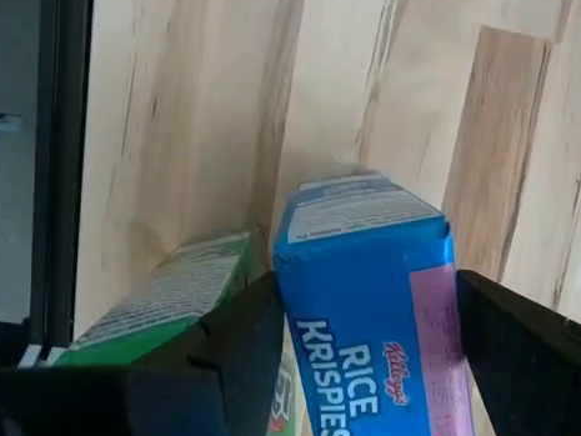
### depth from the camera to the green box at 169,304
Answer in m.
0.118

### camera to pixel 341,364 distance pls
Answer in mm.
95

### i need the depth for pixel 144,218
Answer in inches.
8.6

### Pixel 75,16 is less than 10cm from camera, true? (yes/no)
no

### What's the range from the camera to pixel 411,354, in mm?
93

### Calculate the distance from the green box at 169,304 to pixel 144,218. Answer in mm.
111

